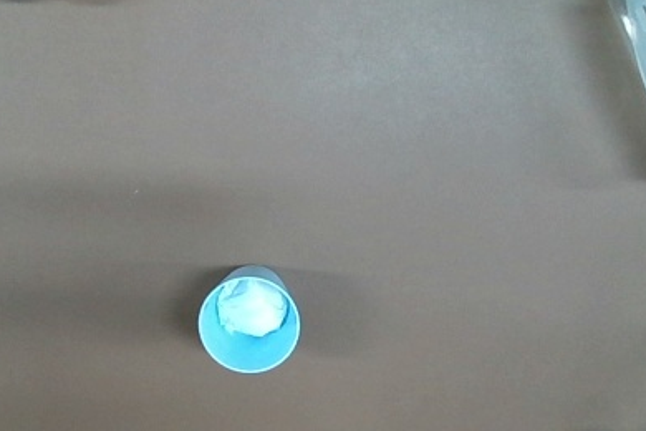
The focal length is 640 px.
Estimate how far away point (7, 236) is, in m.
0.554
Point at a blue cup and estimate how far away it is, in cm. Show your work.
Location: (244, 353)
Opposite edges: (214, 359), (286, 287)
Size in the image = √((286 - 214)² + (359 - 287)²) = 102 px
Real size ≈ 8.4 cm
Distance = focal length · real size / size in the image = 640 · 8.4 / 102 = 52.7 cm
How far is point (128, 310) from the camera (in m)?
0.568
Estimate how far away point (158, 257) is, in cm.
55.6
